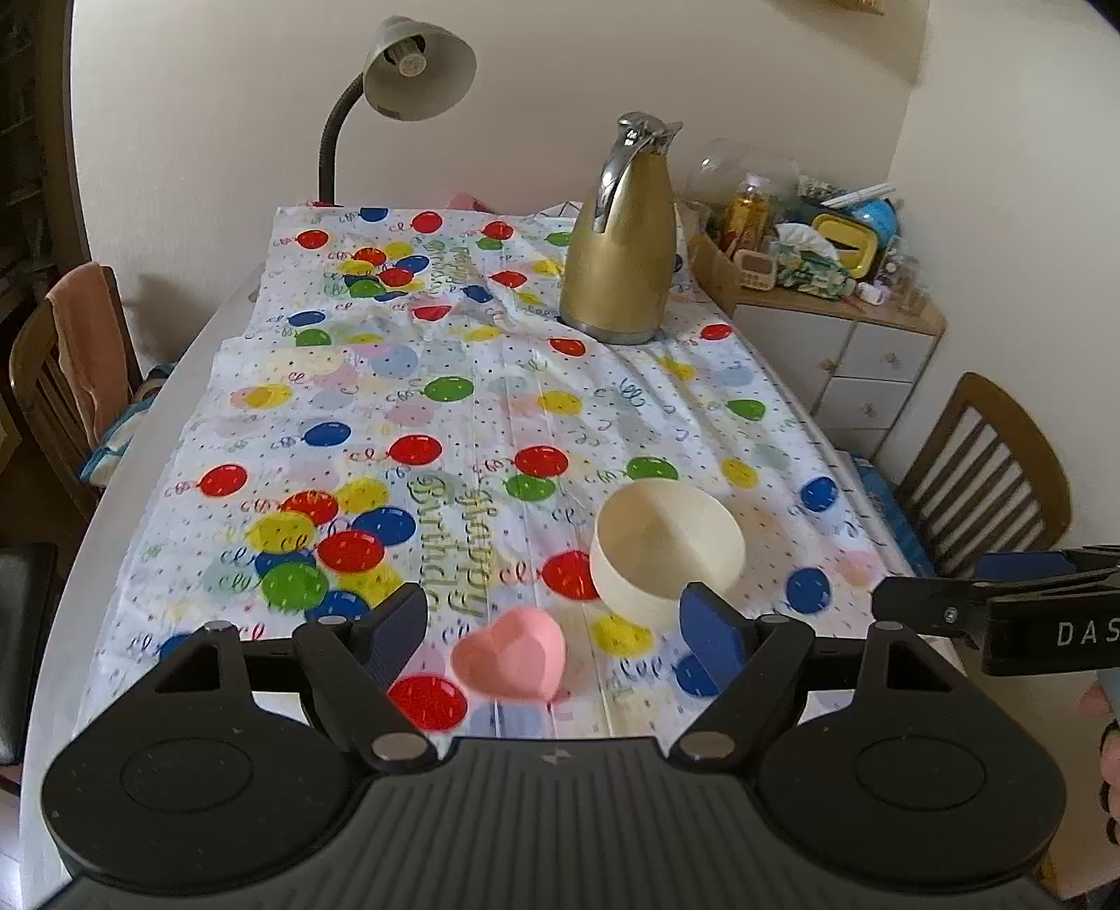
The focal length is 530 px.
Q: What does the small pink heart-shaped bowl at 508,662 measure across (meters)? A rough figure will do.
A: ~0.07 meters
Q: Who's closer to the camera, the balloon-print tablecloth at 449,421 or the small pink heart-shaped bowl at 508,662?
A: the small pink heart-shaped bowl
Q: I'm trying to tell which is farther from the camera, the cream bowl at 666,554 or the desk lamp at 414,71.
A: the desk lamp
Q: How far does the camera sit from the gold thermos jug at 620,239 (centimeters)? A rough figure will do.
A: ~56 centimeters
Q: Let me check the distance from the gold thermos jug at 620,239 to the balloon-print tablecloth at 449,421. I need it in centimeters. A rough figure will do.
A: ~29 centimeters
